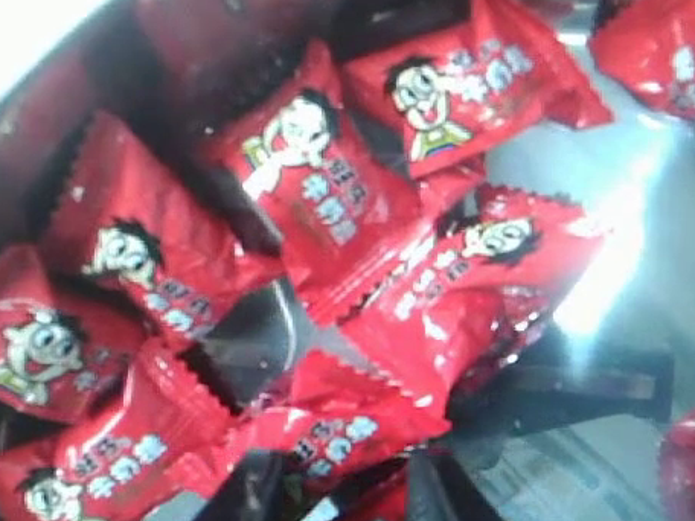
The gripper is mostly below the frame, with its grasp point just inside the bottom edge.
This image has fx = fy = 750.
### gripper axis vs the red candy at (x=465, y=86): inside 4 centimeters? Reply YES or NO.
NO

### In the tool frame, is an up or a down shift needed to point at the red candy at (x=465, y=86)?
up

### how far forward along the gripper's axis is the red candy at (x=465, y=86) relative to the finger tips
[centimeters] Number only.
1.5

